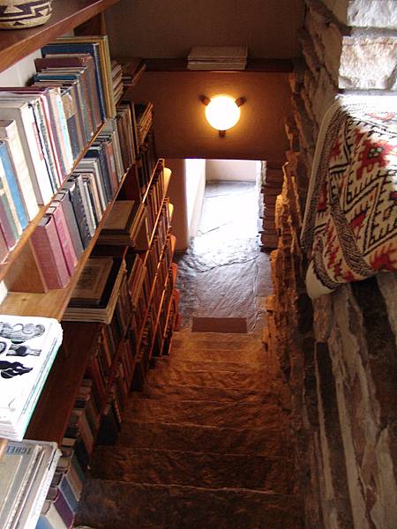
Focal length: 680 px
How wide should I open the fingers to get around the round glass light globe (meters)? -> 0.19
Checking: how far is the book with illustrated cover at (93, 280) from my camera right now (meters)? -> 2.96
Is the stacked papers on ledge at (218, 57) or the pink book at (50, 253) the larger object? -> stacked papers on ledge
